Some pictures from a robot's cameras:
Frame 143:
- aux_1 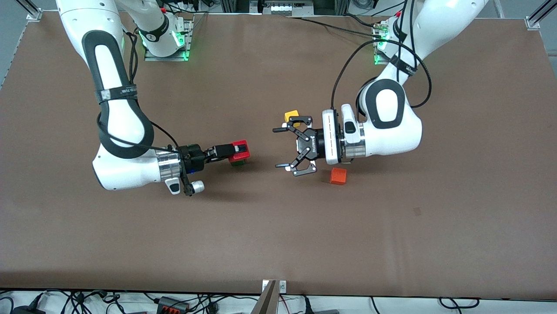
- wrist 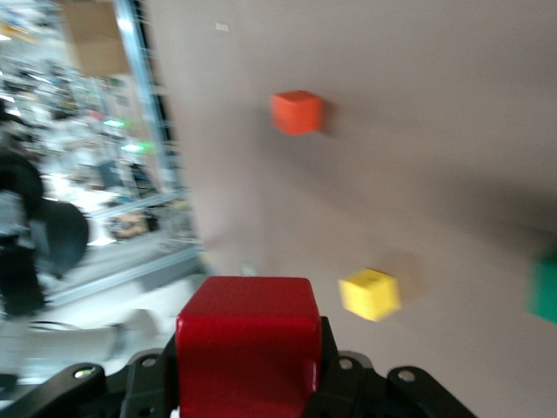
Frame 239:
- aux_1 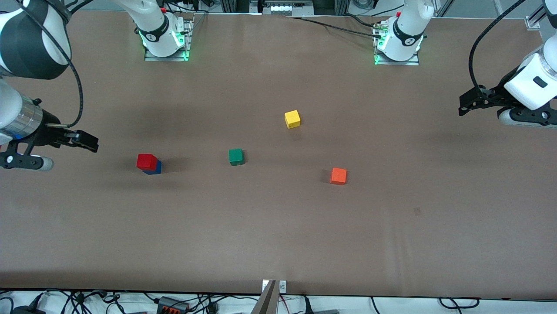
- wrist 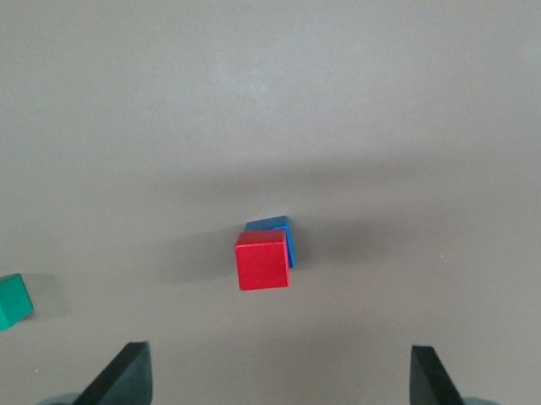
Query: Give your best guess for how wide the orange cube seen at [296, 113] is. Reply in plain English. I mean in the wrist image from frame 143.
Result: For the orange cube seen at [296, 113], the width is 3.0in.
